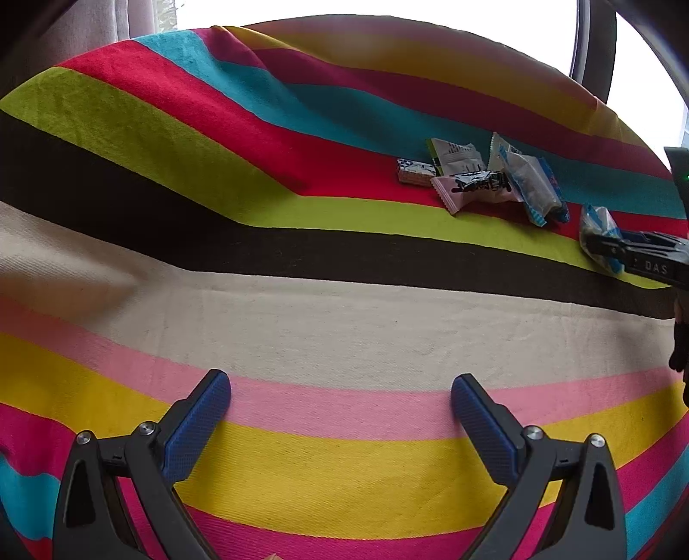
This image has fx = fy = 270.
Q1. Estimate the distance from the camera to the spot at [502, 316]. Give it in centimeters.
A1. 12.7

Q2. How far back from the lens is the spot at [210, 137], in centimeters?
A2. 14.7

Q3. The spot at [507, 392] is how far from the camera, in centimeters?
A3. 10.1

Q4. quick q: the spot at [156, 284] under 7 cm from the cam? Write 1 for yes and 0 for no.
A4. 0

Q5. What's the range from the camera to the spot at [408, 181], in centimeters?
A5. 20.5

